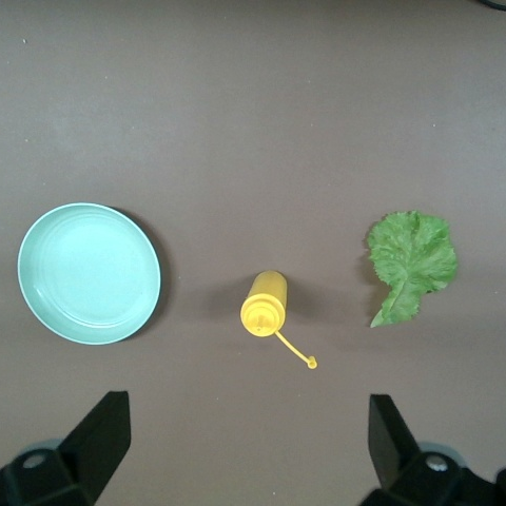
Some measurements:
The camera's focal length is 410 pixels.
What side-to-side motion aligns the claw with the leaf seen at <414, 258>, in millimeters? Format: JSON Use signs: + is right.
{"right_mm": 196}
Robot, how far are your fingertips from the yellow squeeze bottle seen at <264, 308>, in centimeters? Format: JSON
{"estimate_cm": 26.1}
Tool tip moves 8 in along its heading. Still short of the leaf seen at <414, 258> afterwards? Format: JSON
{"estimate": true}
